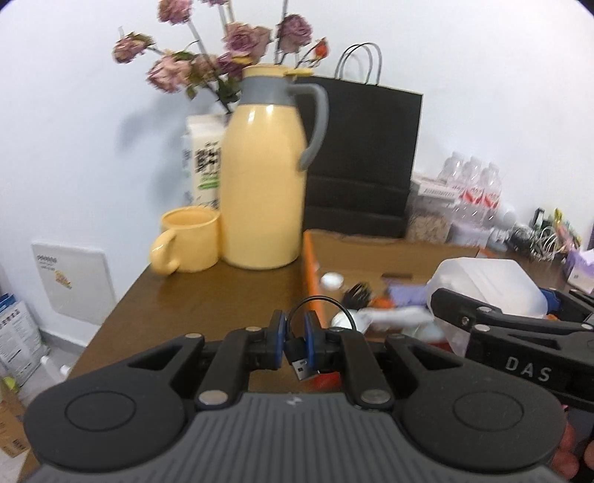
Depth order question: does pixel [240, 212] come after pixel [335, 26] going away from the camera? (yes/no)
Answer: No
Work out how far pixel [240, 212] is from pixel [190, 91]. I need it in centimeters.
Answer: ~23.7 cm
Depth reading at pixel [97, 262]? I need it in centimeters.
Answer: Close to 72.8 cm.
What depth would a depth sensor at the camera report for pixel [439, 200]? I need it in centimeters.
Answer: The camera is 49.9 cm from pixel [439, 200].
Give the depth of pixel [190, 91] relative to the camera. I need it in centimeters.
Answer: Its depth is about 39.5 cm.
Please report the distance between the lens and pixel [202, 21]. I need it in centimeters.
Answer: Around 45.8 cm.
